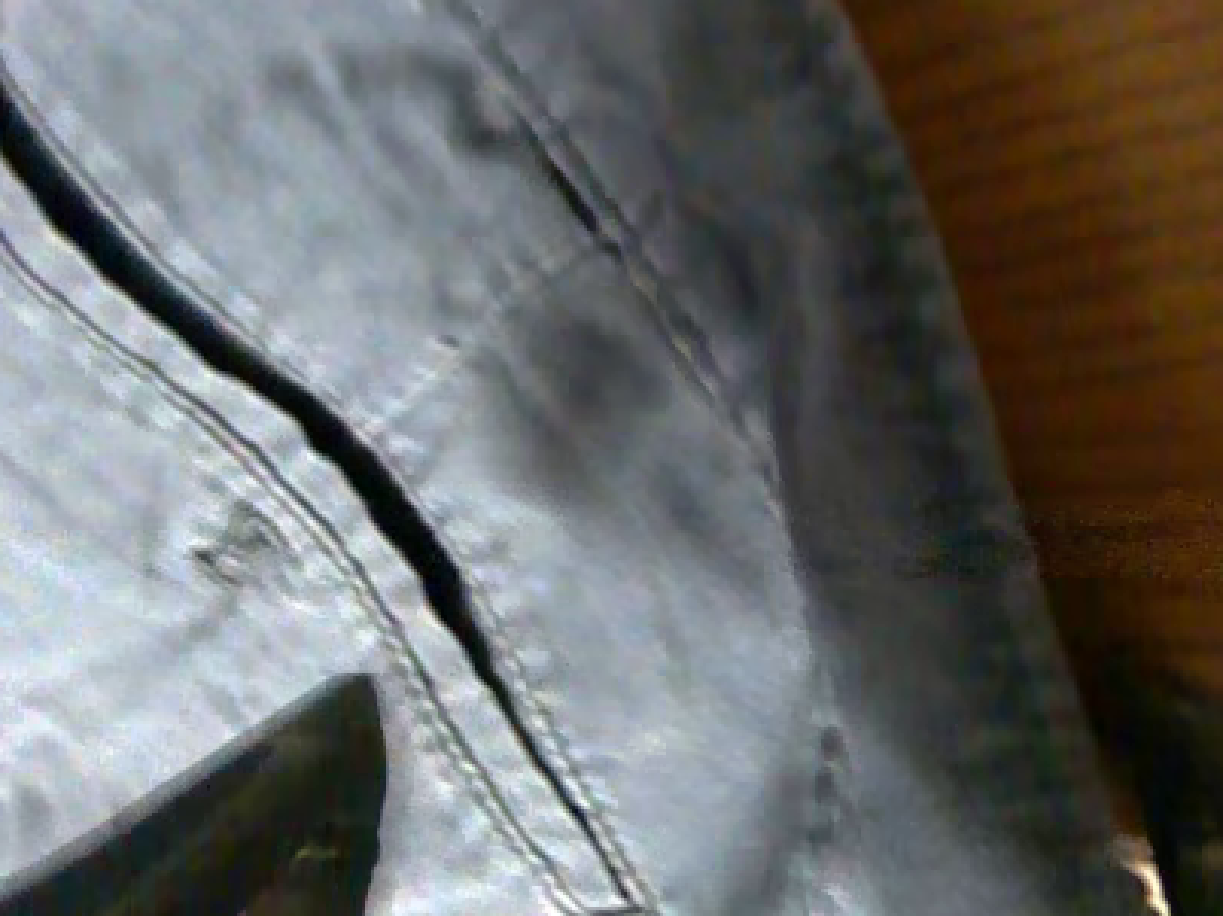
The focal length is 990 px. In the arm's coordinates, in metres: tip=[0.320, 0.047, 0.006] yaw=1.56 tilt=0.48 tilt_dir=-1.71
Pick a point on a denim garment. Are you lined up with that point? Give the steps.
Denim garment: pixel (448, 394)
Going straight down, the gripper lands at: (809, 678)
Gap right in the picture: about -0.049 m
Gap up in the picture: about 0.023 m
Picture right, in the arm's axes = (cos(yaw), sin(yaw)) = (cos(1.56), sin(1.56)) = (0.011, 1.000)
Picture up, in the arm's axes = (-sin(yaw), cos(yaw)) = (-1.000, 0.011)
Move = gap right * picture right + gap up * picture up = -0.049 * (0.011, 1.000) + 0.023 * (-1.000, 0.011) = (-0.024, -0.049) m
New position = tip + move = (0.320, 0.047) + (-0.024, -0.049) = (0.296, -0.002) m
Distance to move = sqrt((-0.024)^2 + (-0.049)^2) = 0.055 m
Lined up (within 0.02 m)? 0.055 >= 0.02, so no
